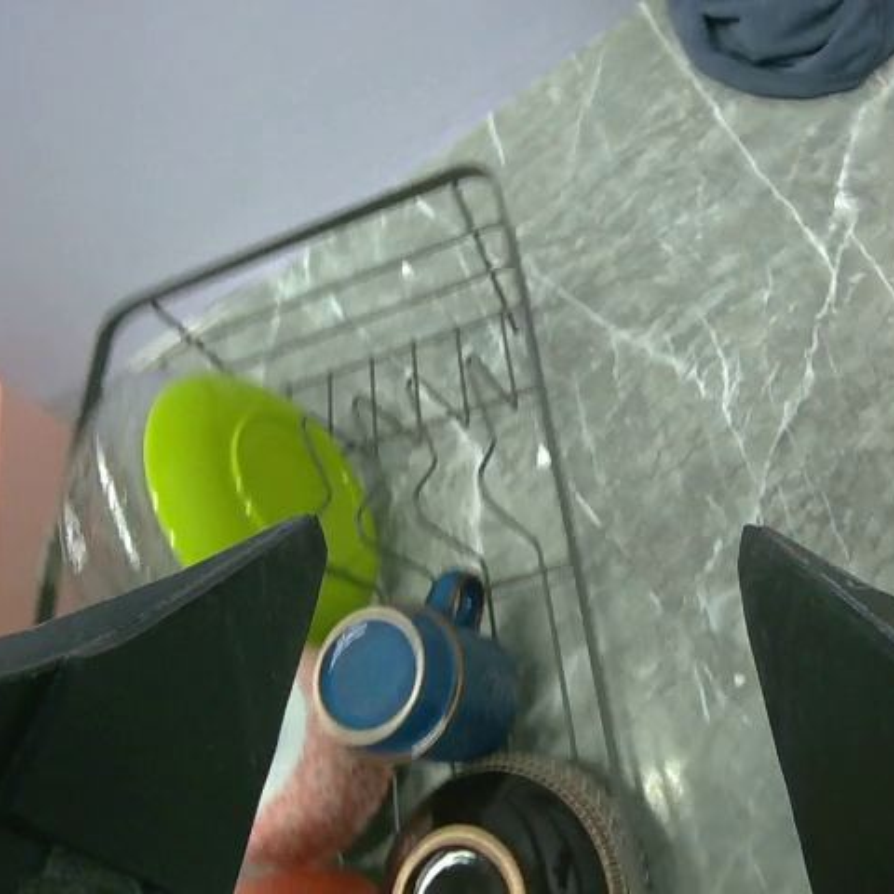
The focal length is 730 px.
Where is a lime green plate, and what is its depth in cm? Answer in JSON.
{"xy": [228, 446], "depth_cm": 33.1}
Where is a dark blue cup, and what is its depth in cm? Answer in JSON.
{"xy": [414, 684], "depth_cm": 27.4}
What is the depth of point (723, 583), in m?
0.358
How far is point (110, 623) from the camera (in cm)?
8.9
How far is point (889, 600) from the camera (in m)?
0.101
